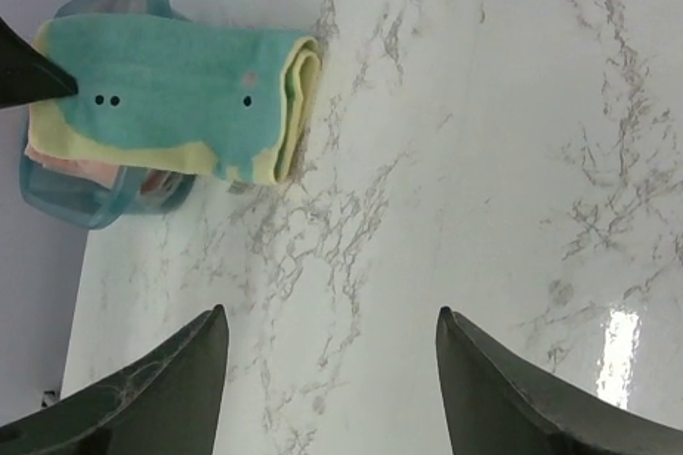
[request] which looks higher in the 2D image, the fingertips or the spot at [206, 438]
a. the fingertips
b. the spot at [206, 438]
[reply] a. the fingertips
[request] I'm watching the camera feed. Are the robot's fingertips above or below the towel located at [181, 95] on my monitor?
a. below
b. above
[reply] a. below
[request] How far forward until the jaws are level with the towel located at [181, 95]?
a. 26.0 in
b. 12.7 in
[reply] b. 12.7 in
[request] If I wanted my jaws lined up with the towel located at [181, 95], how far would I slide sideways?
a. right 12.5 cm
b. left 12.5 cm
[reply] b. left 12.5 cm
